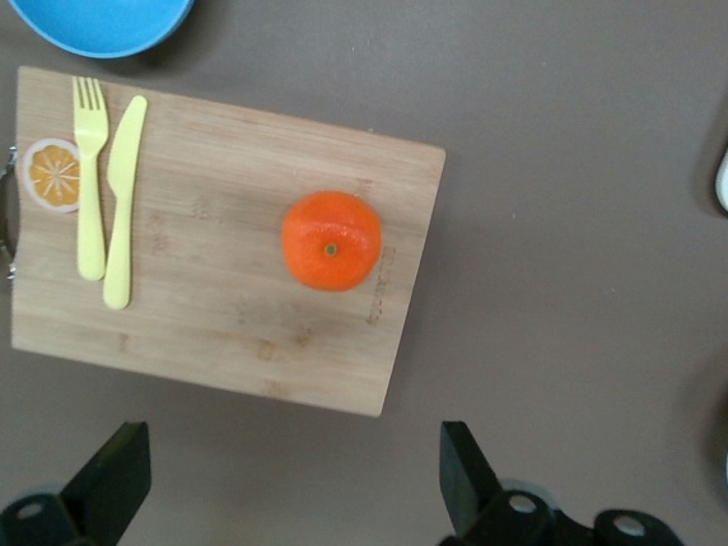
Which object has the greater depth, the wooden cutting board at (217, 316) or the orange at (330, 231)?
The wooden cutting board

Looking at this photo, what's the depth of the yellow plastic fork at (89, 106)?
36.9 centimetres

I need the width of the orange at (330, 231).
7.0 centimetres

